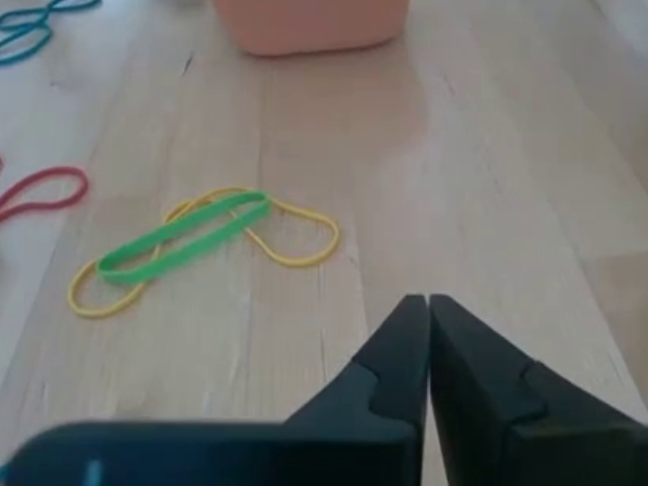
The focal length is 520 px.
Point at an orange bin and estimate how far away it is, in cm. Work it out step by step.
Pixel: (335, 11)
Opposite edges: (215, 7), (407, 7)
Span in the image = 407 − 215 = 192 px
Actual span ≈ 11.8 cm
Distance = focal length × actual span ÷ span in the image = 520 × 11.8 ÷ 192 = 32.0 cm
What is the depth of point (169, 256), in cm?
22.8
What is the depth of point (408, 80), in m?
0.320
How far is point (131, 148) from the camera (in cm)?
28.6
